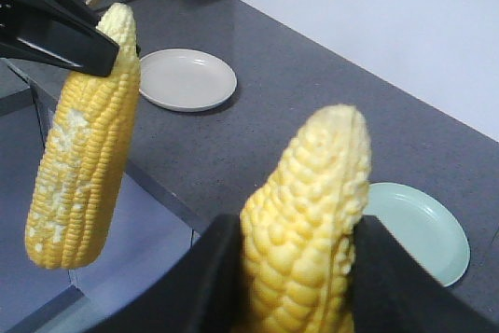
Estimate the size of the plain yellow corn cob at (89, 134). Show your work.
Physical size: about 17.7 cm
Opposite edges: (56, 267), (122, 5)
Size in the image = sqrt((122 - 56)^2 + (267 - 5)^2) = 270 px
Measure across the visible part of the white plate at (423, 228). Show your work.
Physical size: about 18.6 cm
Opposite edges: (376, 184), (466, 267)
Size in the image = sqrt((466 - 376)^2 + (267 - 184)^2) = 122 px
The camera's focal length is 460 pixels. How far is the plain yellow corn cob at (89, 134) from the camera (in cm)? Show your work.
Depth = focal length * physical size / size in the image = 460 * 17.7 / 270 = 30.2 cm
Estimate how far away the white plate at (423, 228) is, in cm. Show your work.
Depth = focal length * physical size / size in the image = 460 * 18.6 / 122 = 70.1 cm
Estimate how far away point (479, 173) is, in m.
0.894
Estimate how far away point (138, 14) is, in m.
1.059
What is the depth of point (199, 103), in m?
0.862
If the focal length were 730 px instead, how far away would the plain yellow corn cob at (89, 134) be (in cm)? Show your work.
Depth = focal length * physical size / size in the image = 730 * 17.7 / 270 = 47.9 cm
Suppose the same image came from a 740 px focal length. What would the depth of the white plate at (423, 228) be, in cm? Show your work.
Depth = focal length * physical size / size in the image = 740 * 18.6 / 122 = 112.8 cm
